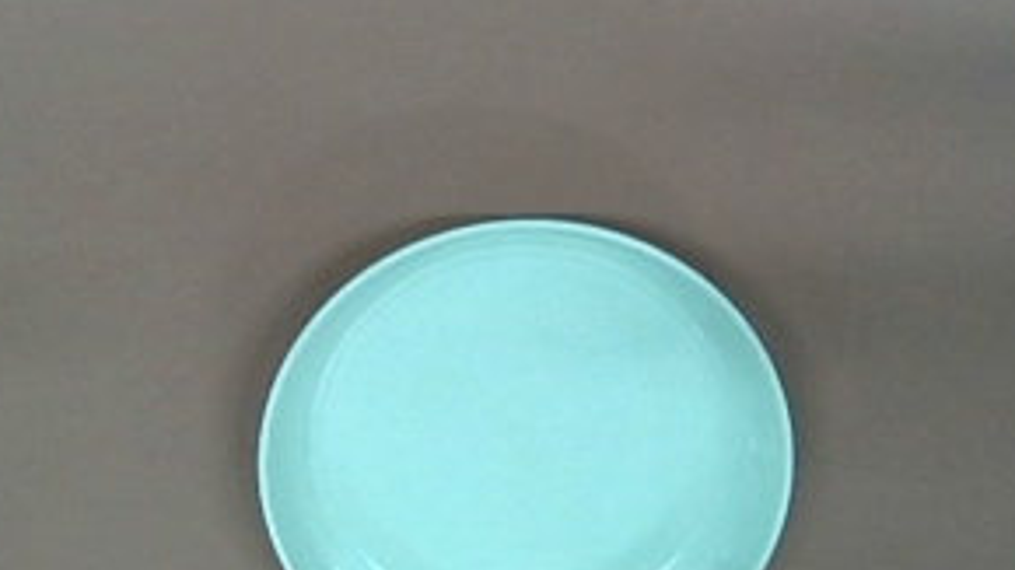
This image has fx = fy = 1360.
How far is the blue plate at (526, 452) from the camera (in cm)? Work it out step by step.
Physical size ≈ 19.7 cm
Opposite edges: (260, 461), (792, 461)
Apparent size = 792 - 260 = 532 px
Distance = focal length × physical size / apparent size = 1360 × 19.7 / 532 = 50.4 cm
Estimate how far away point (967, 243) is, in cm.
50.3
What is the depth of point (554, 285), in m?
0.50
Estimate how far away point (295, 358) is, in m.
0.49
